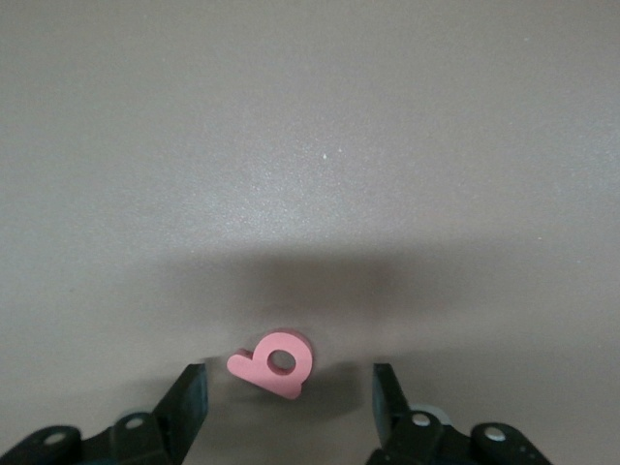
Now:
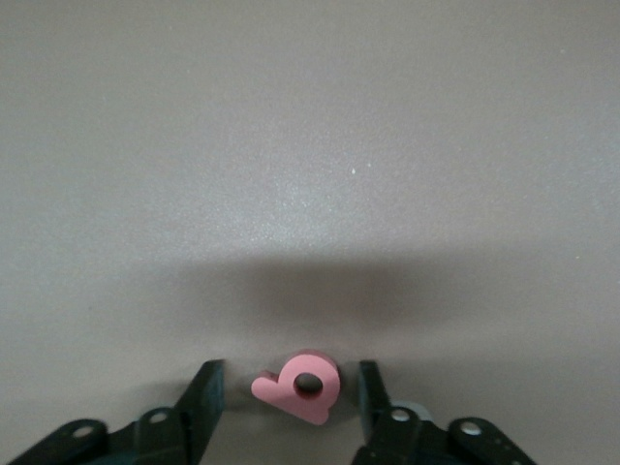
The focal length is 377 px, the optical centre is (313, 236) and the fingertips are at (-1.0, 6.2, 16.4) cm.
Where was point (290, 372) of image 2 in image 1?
[265, 350]
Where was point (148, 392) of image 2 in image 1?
[135, 389]
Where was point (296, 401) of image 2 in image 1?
[270, 376]
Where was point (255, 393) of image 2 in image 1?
[230, 369]
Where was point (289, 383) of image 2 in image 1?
[263, 359]
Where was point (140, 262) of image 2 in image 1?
[130, 257]
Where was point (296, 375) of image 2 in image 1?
[270, 352]
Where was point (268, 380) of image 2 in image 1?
[243, 357]
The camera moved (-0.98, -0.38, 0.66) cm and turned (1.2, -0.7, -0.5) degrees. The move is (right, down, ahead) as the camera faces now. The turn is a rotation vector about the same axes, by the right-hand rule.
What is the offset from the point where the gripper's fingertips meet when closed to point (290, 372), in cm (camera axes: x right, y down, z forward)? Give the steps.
In image 1: (265, 350)
Lens distortion: small
With the camera's turn undone = (265, 350) rotated by (-1.2, 0.7, 0.5) degrees = (268, 358)
Disparity in x = 268 − 290 = -22 px
Pixels from centre = 268 − 313 = -45 px
Depth = (focal length × move right − pixels from centre × move ahead) ÷ disparity = (377 × (-0.98) − (-45) × 0.66) ÷ (-22) = (-369.46 − (-29.7)) ÷ (-22) = -339.76 ÷ (-22) = 15.4 cm
Right of the camera = (x − centre x) × depth ÷ focal length = (290 − 313) × 15.4 ÷ 377 = -0.9 cm
Down from the camera = (y − centre y) × depth ÷ focal length = (372 − 236) × 15.4 ÷ 377 = 5.6 cm
From the fingertips = (right, down, depth) − fingertips = (-0.9, 5.6, 15.4) − (-1.0, 6.2, 16.4) = (0.1, -0.6, -1.0) cm
Would the fingertips close on that exact spot? yes
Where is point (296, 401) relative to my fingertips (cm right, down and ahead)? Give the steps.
In image 1: (270, 376)
Lens distortion: small
With the camera's turn undone = (270, 376) rotated by (-1.2, 0.7, 0.5) degrees = (273, 384)
Disparity in x = 273 − 296 = -23 px
Pixels from centre = 273 − 313 = -40 px
Depth = (focal length × move right − pixels from centre × move ahead) ÷ disparity = (377 × (-0.98) − (-40) × 0.66) ÷ (-23) = (-369.46 − (-26.4)) ÷ (-23) = -343.06 ÷ (-23) = 14.9 cm
Right of the camera = (x − centre x) × depth ÷ focal length = (296 − 313) × 14.9 ÷ 377 = -0.7 cm
Down from the camera = (y − centre y) × depth ÷ focal length = (401 − 236) × 14.9 ÷ 377 = 6.5 cm
From the fingertips = (right, down, depth) − fingertips = (-0.7, 6.5, 14.9) − (-1.0, 6.2, 16.4) = (0.3, 0.3, -1.5) cm
Would the fingertips close on that exact spot? yes
